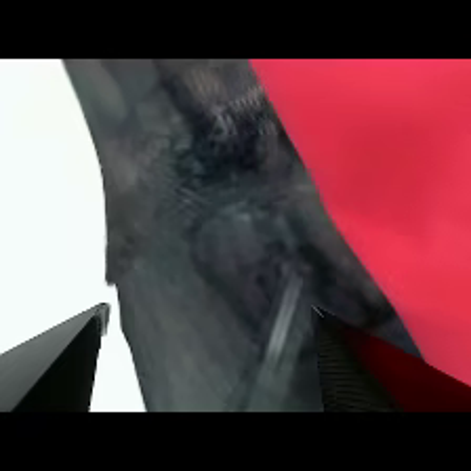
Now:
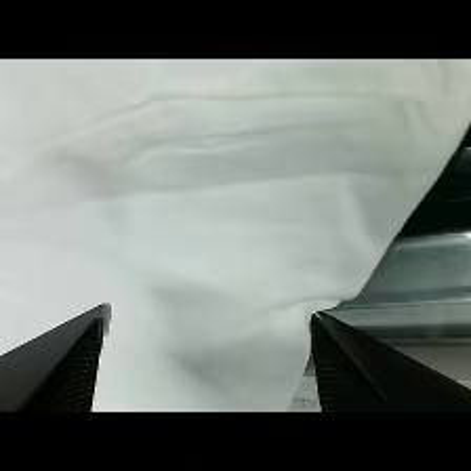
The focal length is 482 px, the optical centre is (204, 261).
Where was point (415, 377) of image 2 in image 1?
on the gripper
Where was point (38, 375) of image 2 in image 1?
on the gripper
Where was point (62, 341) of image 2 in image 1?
on the gripper
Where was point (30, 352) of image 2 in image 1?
on the gripper
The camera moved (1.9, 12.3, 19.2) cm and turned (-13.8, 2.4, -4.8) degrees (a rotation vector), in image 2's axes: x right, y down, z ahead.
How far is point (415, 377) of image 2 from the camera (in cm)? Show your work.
In image 1: it moves with the camera, so can't triangulate
Depth ≈ 8.0 cm
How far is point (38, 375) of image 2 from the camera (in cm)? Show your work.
In image 1: it moves with the camera, so can't triangulate
Depth ≈ 7.9 cm
